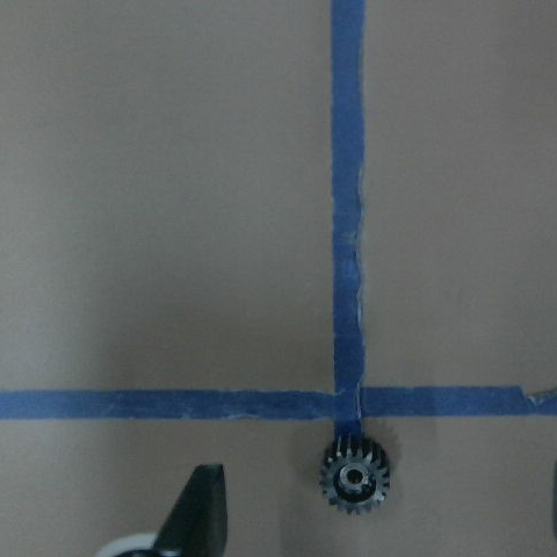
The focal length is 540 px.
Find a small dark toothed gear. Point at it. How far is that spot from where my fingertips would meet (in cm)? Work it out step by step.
Where the fingertips would meet: at (385, 473), depth ≈ 16.0 cm
Small dark toothed gear: at (355, 472), depth ≈ 17.0 cm
Forward = object depth − fingertip depth = 17.0 − 16.0 = 1.0 cm
Right of the fingertips ≈ -0.9 cm
Down from the fingertips ≈ 0.3 cm
Total distance = √(forward² + right² + down²) = √(1.0² + (-0.9)² + 0.3²) = 1.4 cm
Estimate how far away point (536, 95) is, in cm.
16.0
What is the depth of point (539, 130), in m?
0.161
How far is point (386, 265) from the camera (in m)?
0.168
